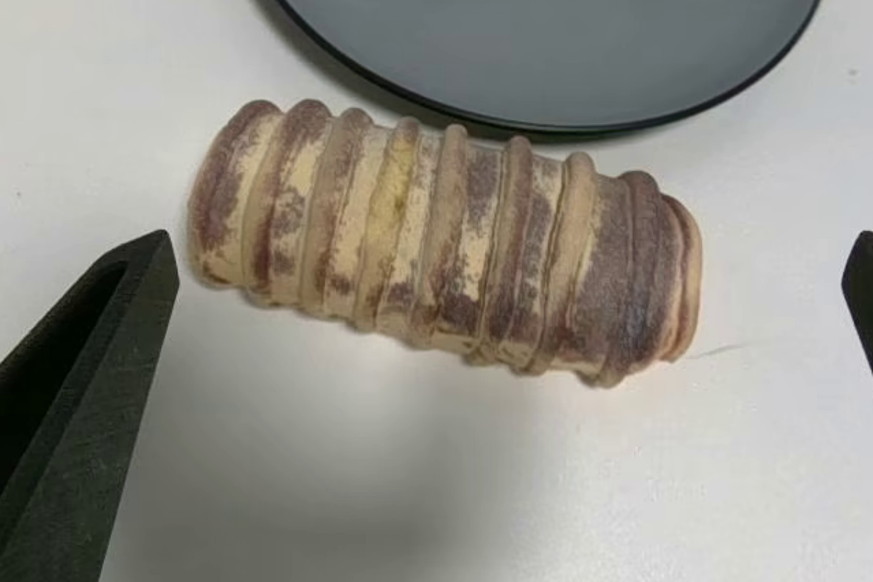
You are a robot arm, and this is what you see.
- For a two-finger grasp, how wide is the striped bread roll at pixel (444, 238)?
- The striped bread roll at pixel (444, 238) is roughly 2.6 inches across.
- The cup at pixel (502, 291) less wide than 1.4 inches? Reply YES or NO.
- I don't see any cup in this image.
